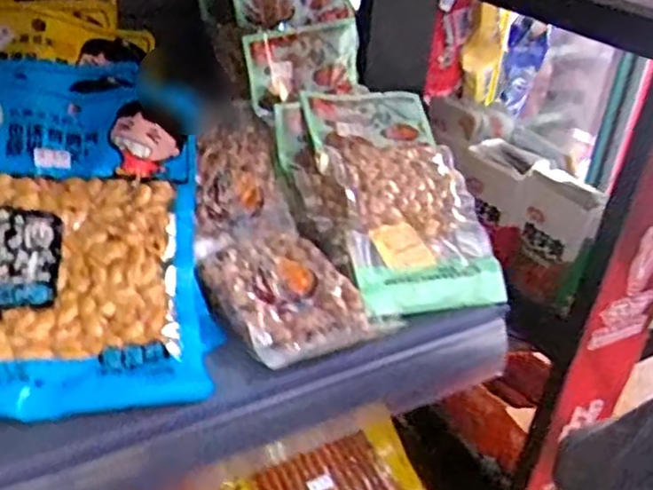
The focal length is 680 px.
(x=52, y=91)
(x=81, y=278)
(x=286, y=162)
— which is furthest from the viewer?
(x=286, y=162)

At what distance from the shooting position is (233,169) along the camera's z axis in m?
0.49

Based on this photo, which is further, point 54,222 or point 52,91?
point 52,91

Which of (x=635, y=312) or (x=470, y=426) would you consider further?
(x=470, y=426)

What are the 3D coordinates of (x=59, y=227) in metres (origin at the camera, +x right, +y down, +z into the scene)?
(-0.162, -0.010, 0.413)

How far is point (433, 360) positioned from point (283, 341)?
106 mm

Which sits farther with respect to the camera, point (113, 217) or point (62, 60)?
point (62, 60)

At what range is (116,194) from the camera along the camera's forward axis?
0.43 meters

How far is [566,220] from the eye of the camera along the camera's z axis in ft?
1.94

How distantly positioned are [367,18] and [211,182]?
299 mm

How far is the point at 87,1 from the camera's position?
1.582 feet

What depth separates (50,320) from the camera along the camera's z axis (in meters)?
0.38

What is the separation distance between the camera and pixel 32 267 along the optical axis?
1.285 feet

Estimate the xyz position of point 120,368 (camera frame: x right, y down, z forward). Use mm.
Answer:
(-112, 67, 368)

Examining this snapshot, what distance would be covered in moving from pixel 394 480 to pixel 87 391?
35.0 cm

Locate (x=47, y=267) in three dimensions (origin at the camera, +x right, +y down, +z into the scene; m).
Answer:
(-0.162, 0.013, 0.395)

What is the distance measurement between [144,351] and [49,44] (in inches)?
9.15

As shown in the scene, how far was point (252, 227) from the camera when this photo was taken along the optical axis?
1.558 feet

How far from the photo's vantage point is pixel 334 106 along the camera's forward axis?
20.46 inches

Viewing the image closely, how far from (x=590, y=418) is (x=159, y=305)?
35.3 cm

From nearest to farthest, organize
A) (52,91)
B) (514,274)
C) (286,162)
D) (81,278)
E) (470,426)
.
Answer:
(81,278) < (52,91) < (286,162) < (514,274) < (470,426)

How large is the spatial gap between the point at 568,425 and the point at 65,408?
0.39 meters

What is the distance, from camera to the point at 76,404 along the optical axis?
0.34 meters
